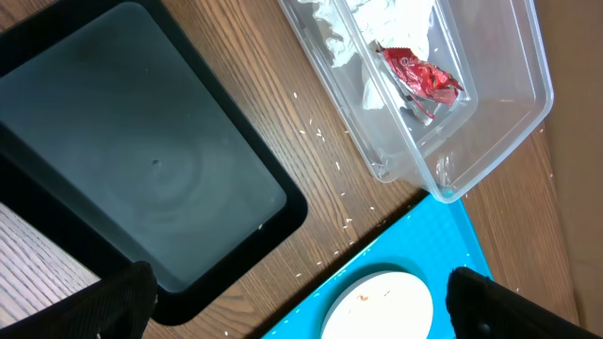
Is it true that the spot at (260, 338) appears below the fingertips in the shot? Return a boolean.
True.
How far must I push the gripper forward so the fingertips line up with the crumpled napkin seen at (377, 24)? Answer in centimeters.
The crumpled napkin seen at (377, 24) is 29.1 cm ahead.
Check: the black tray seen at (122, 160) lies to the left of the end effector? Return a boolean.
true
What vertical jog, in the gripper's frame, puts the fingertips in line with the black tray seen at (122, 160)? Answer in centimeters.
The up/down offset of the black tray seen at (122, 160) from the tool axis, in the gripper's frame, is 4.5 cm down.
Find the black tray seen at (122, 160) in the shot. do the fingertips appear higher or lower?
In the shot, the fingertips appear lower than the black tray seen at (122, 160).
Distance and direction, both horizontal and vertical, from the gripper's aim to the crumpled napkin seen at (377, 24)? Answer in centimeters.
Shift it 8.0 cm right and 6.9 cm up.
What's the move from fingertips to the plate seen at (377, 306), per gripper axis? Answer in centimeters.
You'd move 10.6 cm right, 29.3 cm down and 23.3 cm forward.
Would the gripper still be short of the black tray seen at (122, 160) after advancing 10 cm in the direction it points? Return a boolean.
true
